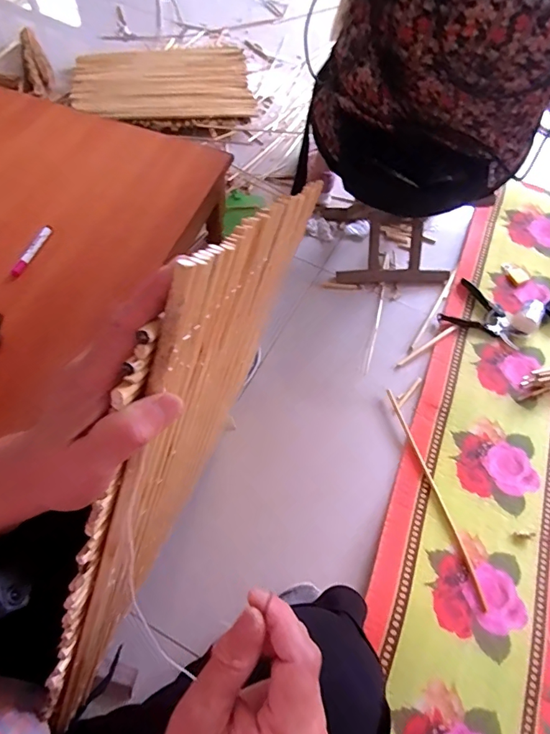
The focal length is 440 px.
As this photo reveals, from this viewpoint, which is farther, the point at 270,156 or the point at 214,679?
the point at 270,156

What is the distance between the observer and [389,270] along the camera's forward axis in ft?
3.45

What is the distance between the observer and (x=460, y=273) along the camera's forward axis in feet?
3.45

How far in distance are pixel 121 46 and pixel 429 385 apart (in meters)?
1.51

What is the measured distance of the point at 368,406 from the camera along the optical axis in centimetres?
89.6

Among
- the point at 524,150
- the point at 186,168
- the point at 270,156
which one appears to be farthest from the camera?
the point at 270,156

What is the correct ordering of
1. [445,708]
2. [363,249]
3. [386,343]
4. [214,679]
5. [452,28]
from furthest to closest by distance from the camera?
[363,249] → [386,343] → [445,708] → [452,28] → [214,679]

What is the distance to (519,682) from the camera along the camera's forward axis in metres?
0.67

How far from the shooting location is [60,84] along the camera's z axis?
4.390 ft

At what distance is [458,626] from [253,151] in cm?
118.7

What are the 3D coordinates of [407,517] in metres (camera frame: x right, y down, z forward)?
(0.229, 0.260, 0.773)

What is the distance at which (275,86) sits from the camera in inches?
54.95

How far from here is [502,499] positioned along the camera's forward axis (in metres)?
0.80

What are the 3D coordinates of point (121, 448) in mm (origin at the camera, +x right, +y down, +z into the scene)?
(-75, 40, 217)

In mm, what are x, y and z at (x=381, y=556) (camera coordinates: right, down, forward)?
(174, 310, 734)

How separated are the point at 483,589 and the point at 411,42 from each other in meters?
0.81

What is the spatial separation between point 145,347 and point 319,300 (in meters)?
0.82

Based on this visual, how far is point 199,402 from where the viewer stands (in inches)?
13.81

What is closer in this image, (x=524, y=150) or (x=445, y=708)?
(x=445, y=708)

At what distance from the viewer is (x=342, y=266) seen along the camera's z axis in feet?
3.46

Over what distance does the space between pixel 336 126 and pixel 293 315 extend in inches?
14.80

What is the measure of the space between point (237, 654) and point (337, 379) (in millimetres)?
720
